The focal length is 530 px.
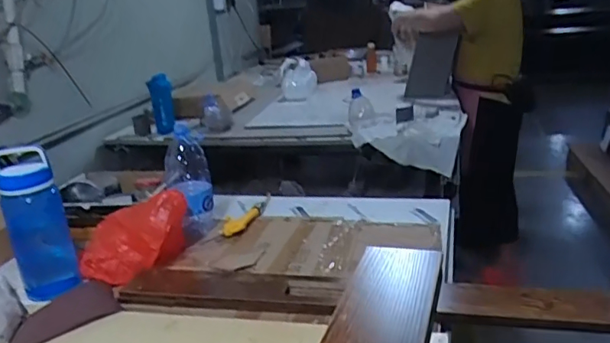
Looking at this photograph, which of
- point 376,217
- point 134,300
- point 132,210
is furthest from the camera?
point 376,217

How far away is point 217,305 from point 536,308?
0.509 meters

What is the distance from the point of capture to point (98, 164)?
2.040m

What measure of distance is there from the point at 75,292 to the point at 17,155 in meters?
0.281

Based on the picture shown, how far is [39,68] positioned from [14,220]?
98.9cm

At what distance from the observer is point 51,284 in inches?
39.99

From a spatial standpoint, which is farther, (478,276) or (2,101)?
(478,276)

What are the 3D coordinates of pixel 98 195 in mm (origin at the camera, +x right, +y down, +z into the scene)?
(-526, 61, 1351)

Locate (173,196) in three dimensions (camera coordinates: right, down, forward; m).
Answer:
(-0.258, 0.049, 1.040)

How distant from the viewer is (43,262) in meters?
1.006

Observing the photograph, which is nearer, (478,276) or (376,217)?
(376,217)

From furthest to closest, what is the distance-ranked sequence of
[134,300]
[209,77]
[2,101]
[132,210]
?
[209,77] > [2,101] > [132,210] > [134,300]

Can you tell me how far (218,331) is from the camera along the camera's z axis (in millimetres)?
826

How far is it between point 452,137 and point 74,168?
4.514 ft

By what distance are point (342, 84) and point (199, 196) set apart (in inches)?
57.84

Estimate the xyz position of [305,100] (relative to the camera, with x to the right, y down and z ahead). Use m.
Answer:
(0.002, -0.314, 2.351)

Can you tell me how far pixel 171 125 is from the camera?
2108 millimetres

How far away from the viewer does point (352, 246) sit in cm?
108.5

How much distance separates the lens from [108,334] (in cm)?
85.6

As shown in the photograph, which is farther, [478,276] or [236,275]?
[478,276]

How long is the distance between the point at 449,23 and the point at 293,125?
0.740m

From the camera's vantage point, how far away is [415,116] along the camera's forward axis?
1831 millimetres

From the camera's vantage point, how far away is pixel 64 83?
1.870 m
